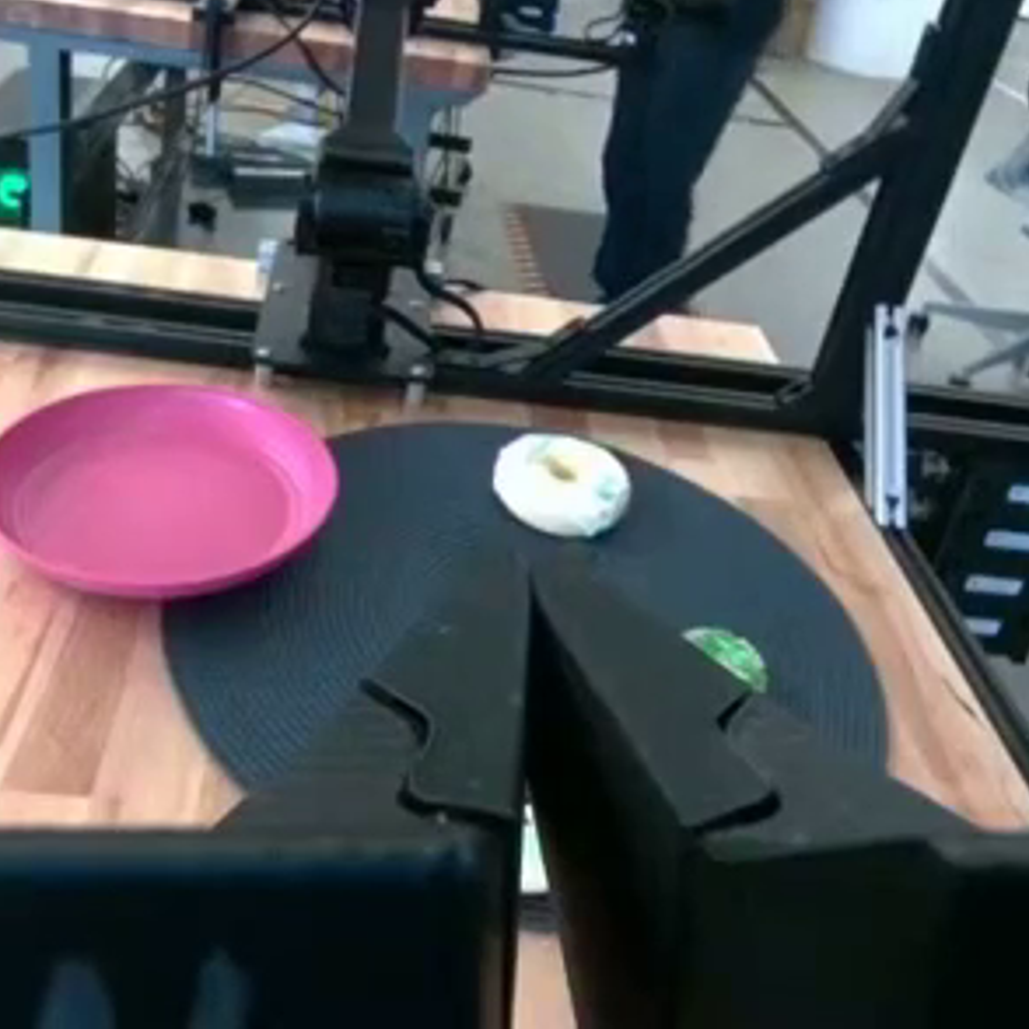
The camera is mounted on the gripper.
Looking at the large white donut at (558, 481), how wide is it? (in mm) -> Something like 82 millimeters.
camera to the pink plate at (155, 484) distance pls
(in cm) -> The pink plate at (155, 484) sits about 66.8 centimeters away.
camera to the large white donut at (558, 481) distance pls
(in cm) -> About 69.9 centimeters.
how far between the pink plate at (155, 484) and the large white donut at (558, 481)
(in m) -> About 0.242 meters.
